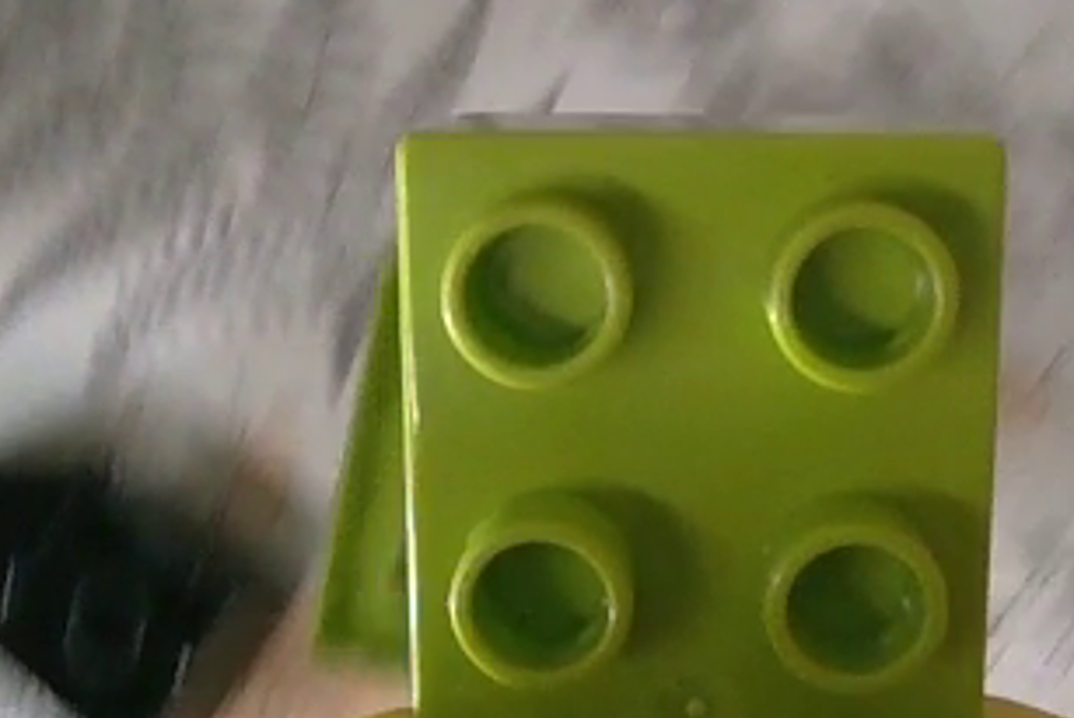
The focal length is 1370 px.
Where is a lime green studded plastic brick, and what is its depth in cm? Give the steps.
Location: (704, 355)
Opposite edges: (414, 616), (984, 616)
Apparent size = 984 - 414 = 570 px
Actual size ≈ 3.1 cm
Depth = focal length · actual size / apparent size = 1370 · 3.1 / 570 = 7.5 cm
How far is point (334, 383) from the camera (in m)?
0.224
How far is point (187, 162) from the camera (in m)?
0.236
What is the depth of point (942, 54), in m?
0.211
